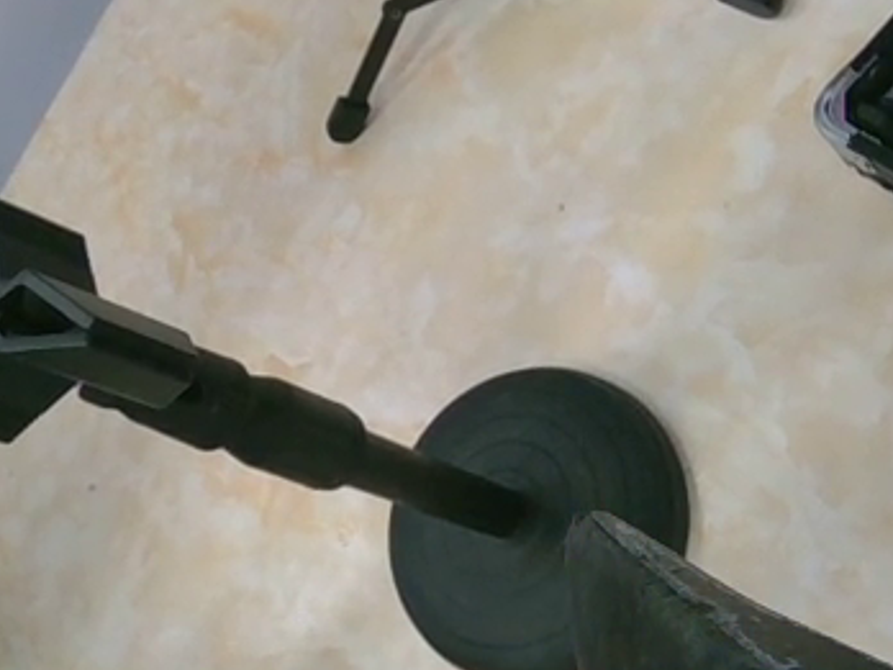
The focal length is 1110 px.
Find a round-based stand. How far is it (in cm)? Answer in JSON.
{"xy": [550, 432], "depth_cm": 37.7}
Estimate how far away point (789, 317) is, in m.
0.346
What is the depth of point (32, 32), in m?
0.741
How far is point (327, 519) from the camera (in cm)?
45.2
